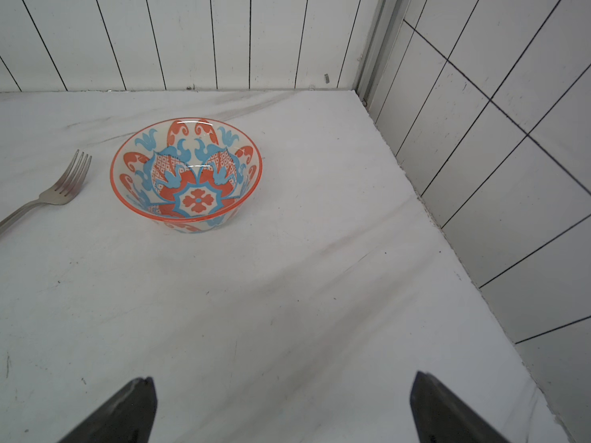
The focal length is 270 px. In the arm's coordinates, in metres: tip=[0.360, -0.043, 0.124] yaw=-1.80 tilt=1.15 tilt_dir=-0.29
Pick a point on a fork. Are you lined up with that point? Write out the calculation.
Fork: at (65, 187)
Where the gripper would land, going straight down: (263, 429)
Error right in the picture ≈ -0.204 m
Error up in the picture ≈ 0.180 m
Picture right, in the arm's axes = (cos(yaw), sin(yaw)) = (cos(-1.80), sin(-1.80)) = (-0.227, -0.974)
Picture up, in the arm's axes = (-sin(yaw), cos(yaw)) = (0.974, -0.227)
Move = error right × picture right + error up × picture up = -0.204 × (-0.227, -0.974) + 0.180 × (0.974, -0.227) = (0.222, 0.158) m
Target = tip + move = (0.360, -0.043) + (0.222, 0.158) = (0.582, 0.115) m
Distance to move = √(0.222² + 0.158²) = 0.272 m
Lined up (within 0.02 m)? 0.272 ≥ 0.02, so no
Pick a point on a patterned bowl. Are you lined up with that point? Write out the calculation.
Patterned bowl: at (198, 166)
Where the gripper would land, going straight down: (263, 429)
Error right in the picture ≈ -0.081 m
Error up in the picture ≈ 0.211 m
Picture right, in the arm's axes = (cos(yaw), sin(yaw)) = (cos(-1.80), sin(-1.80)) = (-0.227, -0.974)
Picture up, in the arm's axes = (-sin(yaw), cos(yaw)) = (0.974, -0.227)
Move = error right × picture right + error up × picture up = -0.081 × (-0.227, -0.974) + 0.211 × (0.974, -0.227) = (0.224, 0.031) m
Target = tip + move = (0.360, -0.043) + (0.224, 0.031) = (0.584, -0.012) m
Distance to move = √(0.224² + 0.031²) = 0.226 m
Lined up (within 0.02 m)? 0.226 ≥ 0.02, so no
